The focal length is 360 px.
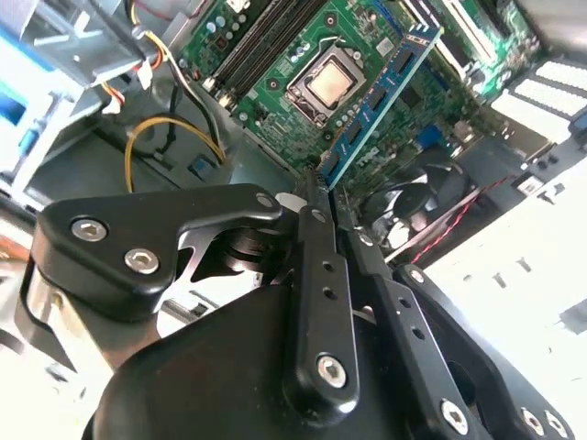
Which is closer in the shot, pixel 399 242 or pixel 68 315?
pixel 68 315

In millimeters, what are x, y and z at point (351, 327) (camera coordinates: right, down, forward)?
(13, 24, 78)

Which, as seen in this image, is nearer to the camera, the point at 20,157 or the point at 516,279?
the point at 20,157

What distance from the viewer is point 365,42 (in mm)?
326

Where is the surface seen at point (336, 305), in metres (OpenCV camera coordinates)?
(0.010, 0.020, 0.083)

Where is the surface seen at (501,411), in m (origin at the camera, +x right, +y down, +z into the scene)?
(0.047, 0.043, 0.080)

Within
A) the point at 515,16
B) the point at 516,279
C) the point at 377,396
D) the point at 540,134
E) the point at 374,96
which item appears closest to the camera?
the point at 377,396

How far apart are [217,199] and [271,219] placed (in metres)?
0.019

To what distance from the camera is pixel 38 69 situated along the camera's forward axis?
0.193 metres

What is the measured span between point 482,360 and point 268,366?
0.058 m

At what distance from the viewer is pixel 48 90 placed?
0.202 metres

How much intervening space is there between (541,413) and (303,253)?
6.5 cm

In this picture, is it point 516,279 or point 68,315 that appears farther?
point 516,279

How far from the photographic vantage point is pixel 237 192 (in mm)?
114

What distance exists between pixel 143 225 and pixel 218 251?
0.104 feet

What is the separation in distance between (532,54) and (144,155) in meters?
0.393

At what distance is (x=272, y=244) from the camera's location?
0.116 metres

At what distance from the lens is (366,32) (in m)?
0.322

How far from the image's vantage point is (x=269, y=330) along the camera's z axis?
0.077 m

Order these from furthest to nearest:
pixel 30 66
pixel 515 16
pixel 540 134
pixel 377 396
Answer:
pixel 515 16
pixel 540 134
pixel 30 66
pixel 377 396

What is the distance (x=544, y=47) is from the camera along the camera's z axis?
0.327 metres

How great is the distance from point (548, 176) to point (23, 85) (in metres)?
0.327

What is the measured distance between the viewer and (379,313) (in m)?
0.092
